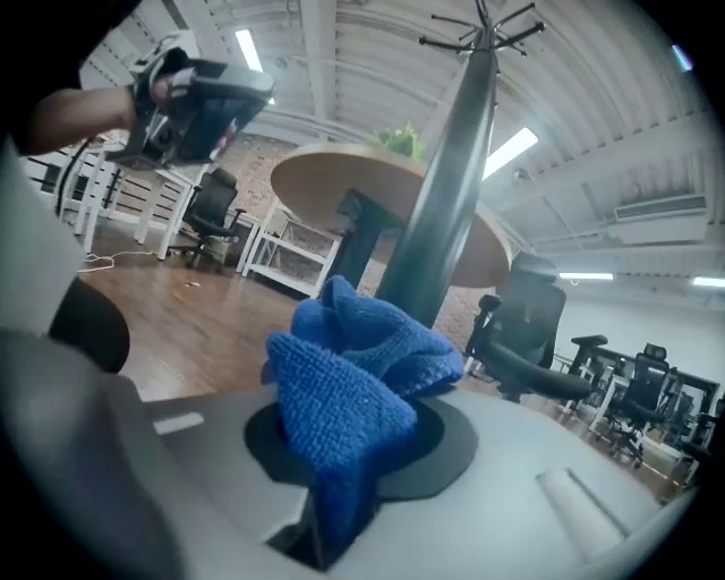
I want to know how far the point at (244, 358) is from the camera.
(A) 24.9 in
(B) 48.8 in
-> A
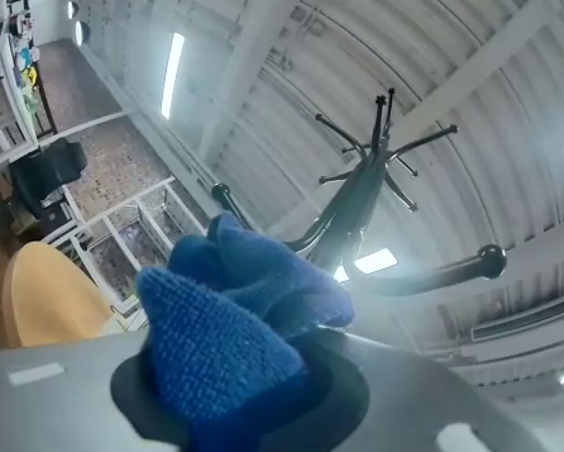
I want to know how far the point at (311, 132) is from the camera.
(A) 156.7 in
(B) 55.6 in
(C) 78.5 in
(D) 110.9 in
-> C
